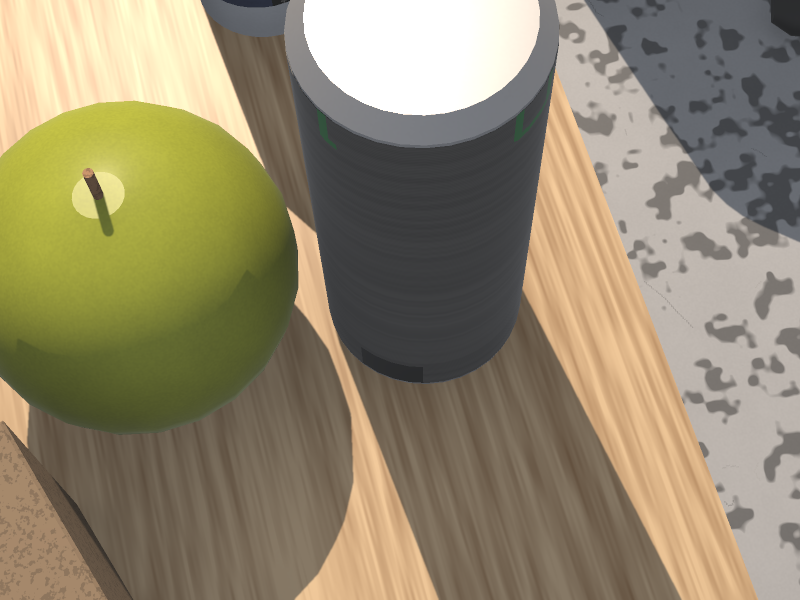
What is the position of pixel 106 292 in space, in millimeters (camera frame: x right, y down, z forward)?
(-66, -2, 304)

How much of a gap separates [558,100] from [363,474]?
0.422 ft

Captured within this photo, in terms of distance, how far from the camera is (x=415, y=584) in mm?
348

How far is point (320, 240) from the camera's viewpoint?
12.75 inches

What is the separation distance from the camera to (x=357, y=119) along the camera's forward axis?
25.2 cm

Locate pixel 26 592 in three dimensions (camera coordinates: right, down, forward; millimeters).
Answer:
(-77, 60, 280)

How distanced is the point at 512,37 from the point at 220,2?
0.174 m

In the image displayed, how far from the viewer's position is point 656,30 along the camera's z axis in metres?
0.417

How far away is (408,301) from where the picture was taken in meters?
0.317

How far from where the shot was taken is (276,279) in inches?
12.87

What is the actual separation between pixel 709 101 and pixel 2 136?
0.211m

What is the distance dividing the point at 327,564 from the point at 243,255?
8.8 centimetres

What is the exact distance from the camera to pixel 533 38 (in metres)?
0.256

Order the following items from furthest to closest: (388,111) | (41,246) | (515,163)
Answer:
(41,246) → (515,163) → (388,111)

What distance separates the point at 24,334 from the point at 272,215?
64 millimetres

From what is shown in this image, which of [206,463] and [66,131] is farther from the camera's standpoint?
[206,463]

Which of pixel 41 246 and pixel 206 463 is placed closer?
pixel 41 246

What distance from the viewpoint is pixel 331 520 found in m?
0.356

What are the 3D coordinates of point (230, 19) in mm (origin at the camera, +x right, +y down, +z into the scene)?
(-51, -85, 413)

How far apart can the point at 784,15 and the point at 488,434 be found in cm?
15.9

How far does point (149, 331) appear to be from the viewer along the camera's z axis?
0.307 meters

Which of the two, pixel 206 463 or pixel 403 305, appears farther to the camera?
pixel 206 463

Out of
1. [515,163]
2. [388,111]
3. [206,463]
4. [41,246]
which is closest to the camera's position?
[388,111]
